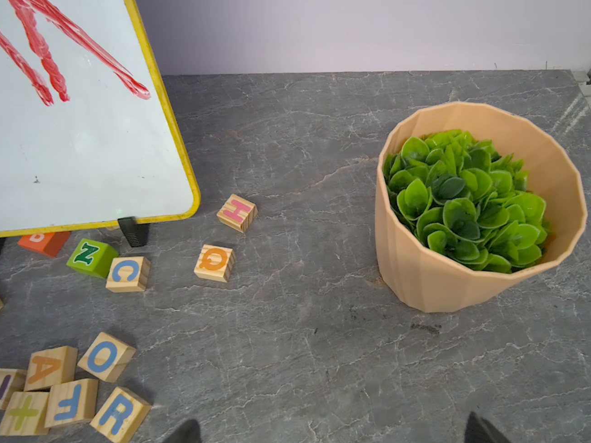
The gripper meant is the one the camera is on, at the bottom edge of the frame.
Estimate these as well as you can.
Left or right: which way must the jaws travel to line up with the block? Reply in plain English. Left, as far as I can tell.
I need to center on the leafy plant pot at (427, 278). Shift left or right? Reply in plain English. That's right.
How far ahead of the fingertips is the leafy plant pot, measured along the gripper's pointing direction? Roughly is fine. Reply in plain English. It's 119mm.
